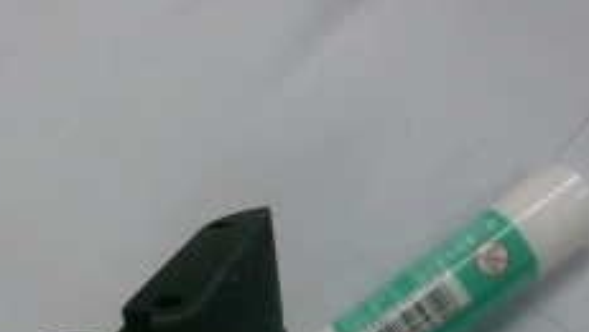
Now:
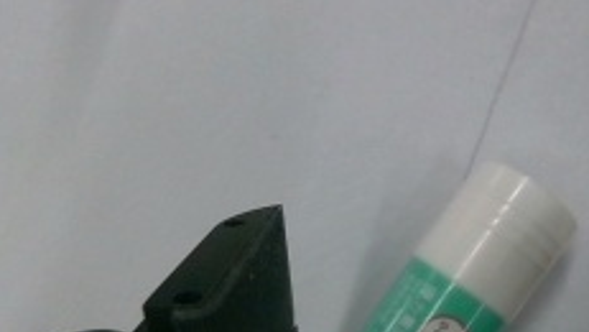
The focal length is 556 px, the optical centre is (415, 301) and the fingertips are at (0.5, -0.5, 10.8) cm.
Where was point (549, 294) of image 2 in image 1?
[570, 277]
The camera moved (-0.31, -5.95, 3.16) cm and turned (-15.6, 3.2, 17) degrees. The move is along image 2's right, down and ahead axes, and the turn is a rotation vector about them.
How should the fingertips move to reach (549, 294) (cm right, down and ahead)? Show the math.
In image 1: (570, 277)
Lens distortion: small
Without the rotation = (570, 277) rotated by (15.6, -3.2, -17) degrees = (508, 80)
Shift in y = 80 - 294 = -214 px
Pixels from centre = 80 - 301 = -221 px
Depth = (focal length · move down - pixels from centre · move ahead) / shift = (556 · (-5.95) - (-221) · 3.16) / (-214) = (-3308.2 - (-698.36)) / (-214) = -2609.84 / (-214) = 12.2 cm
Right of the camera = (x - centre x) · depth / focal length = (549 - 415) · 12.2 / 556 = 2.9 cm
Down from the camera = (y - centre y) · depth / focal length = (294 - 301) · 12.2 / 556 = -0.2 cm
From the fingertips = (right, down, depth) - fingertips = (2.9, -0.2, 12.2) - (0.5, -0.5, 10.8) = (2.4, 0.3, 1.4) cm
If I closed now, would that point be between the fingertips? maybe
